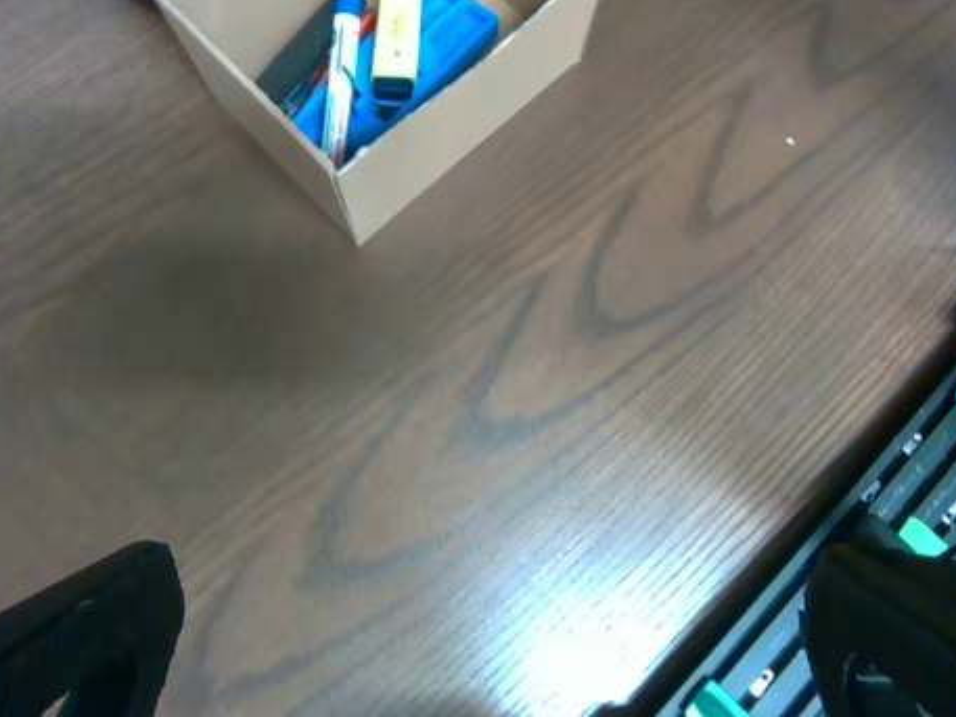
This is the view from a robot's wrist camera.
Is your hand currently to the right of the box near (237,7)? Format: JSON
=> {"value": true}
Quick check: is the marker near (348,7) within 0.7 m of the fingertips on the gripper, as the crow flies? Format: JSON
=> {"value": true}
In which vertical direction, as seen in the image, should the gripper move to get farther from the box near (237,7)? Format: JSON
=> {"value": "down"}
